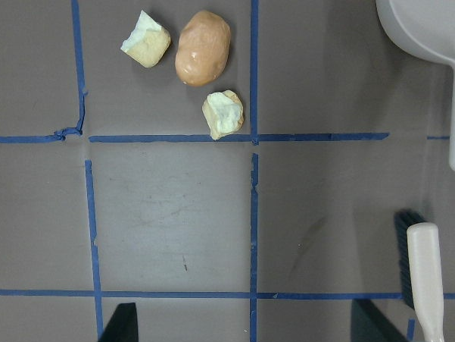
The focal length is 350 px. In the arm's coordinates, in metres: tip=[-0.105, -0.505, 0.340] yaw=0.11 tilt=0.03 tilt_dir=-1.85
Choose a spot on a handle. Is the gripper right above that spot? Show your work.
Handle: at (423, 246)
Going straight down, the gripper lands at: (228, 188)
Offset right in the picture ~ 0.252 m
Offset up in the picture ~ -0.071 m
Picture right, in the arm's axes = (cos(yaw), sin(yaw)) = (cos(0.11), sin(0.11)) = (0.994, 0.110)
Picture up, in the arm's axes = (-sin(yaw), cos(yaw)) = (-0.110, 0.994)
Move = offset right * picture right + offset up * picture up = 0.252 * (0.994, 0.110) + (-0.071) * (-0.110, 0.994) = (0.258, -0.043) m
Target = tip + move = (-0.105, -0.505) + (0.258, -0.043) = (0.153, -0.548) m
Distance to move = sqrt(0.258**2 + (-0.043)**2) = 0.262 m
Lined up (within 0.02 m)? 0.262 >= 0.02, so no
